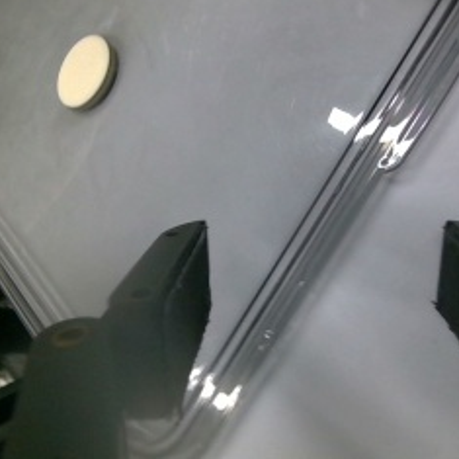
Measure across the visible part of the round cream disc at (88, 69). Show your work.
Actual size ~ 3.3 cm
Edges: (70, 106), (104, 39)
Apparent size = sqrt((104 - 70)**2 + (106 - 39)**2) = 75 px
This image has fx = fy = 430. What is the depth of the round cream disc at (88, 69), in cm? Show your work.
Depth = focal length * actual size / apparent size = 430 * 3.3 / 75 = 18.9 cm
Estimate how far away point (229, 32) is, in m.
0.16
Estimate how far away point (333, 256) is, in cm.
12.2
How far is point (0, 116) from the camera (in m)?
0.23
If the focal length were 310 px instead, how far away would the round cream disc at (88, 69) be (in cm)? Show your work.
Depth = focal length * actual size / apparent size = 310 * 3.3 / 75 = 13.6 cm
